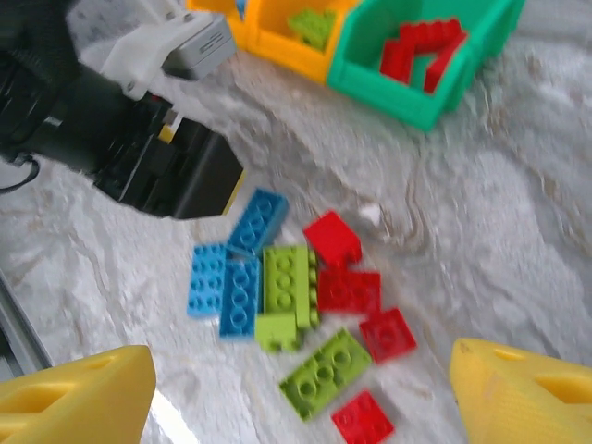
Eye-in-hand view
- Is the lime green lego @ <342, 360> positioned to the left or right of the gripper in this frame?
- Right.
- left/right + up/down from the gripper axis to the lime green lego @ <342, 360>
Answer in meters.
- 0.032 m to the right, then 0.129 m down.
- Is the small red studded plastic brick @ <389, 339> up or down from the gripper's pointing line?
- Down.
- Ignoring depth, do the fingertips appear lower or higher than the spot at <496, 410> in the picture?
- Higher.
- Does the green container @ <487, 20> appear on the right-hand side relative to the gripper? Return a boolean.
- True
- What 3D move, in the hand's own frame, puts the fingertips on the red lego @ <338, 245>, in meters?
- 0.032 m to the right, then 0.067 m down, then 0.183 m forward.
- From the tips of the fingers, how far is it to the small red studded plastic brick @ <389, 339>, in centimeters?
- 18.4 cm.
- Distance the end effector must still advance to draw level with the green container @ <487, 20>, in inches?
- 10.9 in.
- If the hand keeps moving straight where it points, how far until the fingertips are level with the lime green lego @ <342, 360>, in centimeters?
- 12.3 cm.
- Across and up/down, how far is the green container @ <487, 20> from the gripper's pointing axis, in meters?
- 0.162 m to the right, then 0.097 m up.
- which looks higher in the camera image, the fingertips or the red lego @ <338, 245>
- The red lego @ <338, 245>.
